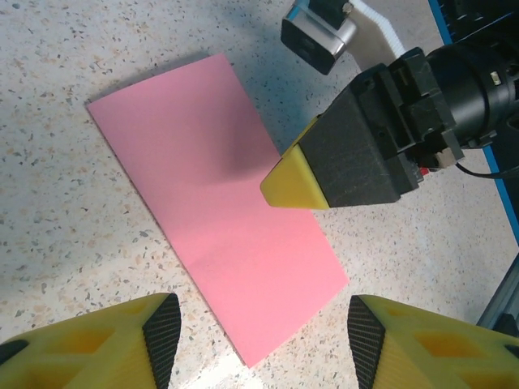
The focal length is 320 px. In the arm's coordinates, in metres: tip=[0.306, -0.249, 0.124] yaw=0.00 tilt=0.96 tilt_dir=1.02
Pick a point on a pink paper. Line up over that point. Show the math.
Pink paper: pixel (186, 134)
Going straight down, the gripper lands at: (148, 299)
Offset right in the picture ≈ 0.012 m
Offset up in the picture ≈ 0.107 m
Picture right, in the arm's axes = (cos(yaw), sin(yaw)) = (cos(0.00), sin(0.00)) = (1.000, 0.000)
Picture up, in the arm's axes = (-sin(yaw), cos(yaw)) = (0.000, 1.000)
Move = offset right × picture right + offset up × picture up = 0.012 × (1.000, 0.000) + 0.107 × (0.000, 1.000) = (0.012, 0.107) m
New position = tip + move = (0.306, -0.249) + (0.012, 0.107) = (0.318, -0.142) m
Length of the move = √(0.012² + 0.107²) = 0.108 m
Lined up before the move (within 0.02 m)? 0.108 ≥ 0.02, so no
